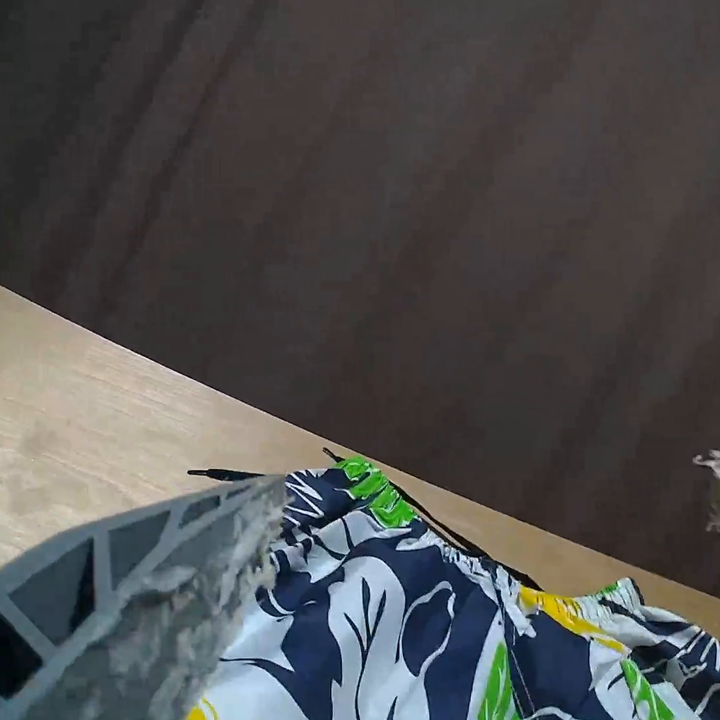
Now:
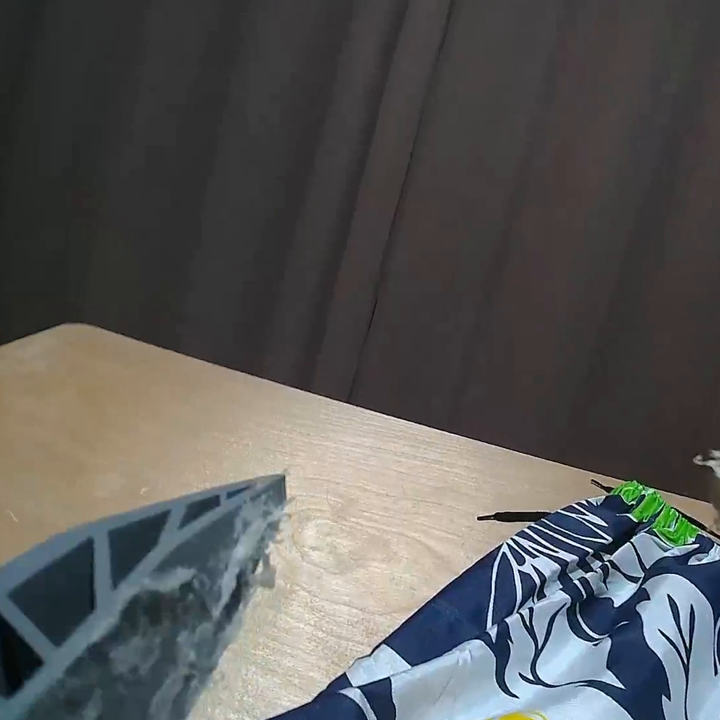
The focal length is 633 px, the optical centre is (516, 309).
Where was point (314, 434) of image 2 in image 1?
[29, 353]
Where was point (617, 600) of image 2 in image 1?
[315, 577]
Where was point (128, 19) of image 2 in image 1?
out of view
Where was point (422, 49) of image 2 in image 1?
out of view
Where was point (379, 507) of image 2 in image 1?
[79, 445]
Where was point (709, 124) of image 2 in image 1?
[534, 120]
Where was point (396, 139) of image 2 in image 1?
[211, 42]
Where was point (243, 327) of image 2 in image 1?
out of view
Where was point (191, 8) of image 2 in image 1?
out of view
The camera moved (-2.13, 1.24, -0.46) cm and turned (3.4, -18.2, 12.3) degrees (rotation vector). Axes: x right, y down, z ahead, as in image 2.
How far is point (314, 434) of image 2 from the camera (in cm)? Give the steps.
In image 1: (29, 353)
Lens distortion: too large to triangulate
Estimated depth ~ 42.1 cm
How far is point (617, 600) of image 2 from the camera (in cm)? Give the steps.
In image 1: (315, 577)
Lens distortion: too large to triangulate
Estimated depth ~ 31.4 cm
